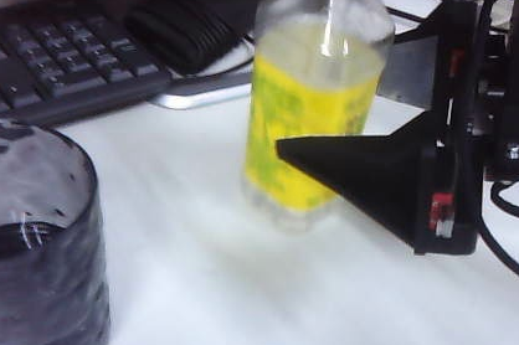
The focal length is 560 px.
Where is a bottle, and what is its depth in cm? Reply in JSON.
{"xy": [325, 24], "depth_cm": 26.4}
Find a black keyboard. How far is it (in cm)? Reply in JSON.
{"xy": [46, 63], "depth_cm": 37.7}
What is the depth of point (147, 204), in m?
0.342
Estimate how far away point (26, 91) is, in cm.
35.4
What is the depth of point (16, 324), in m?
0.205
